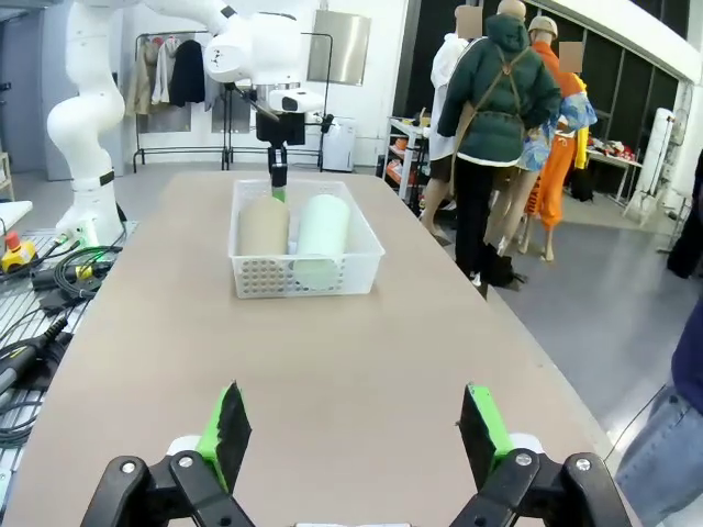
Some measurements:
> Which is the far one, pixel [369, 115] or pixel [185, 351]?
pixel [369, 115]
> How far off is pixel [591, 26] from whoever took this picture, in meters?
3.62
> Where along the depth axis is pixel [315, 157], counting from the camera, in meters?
4.19
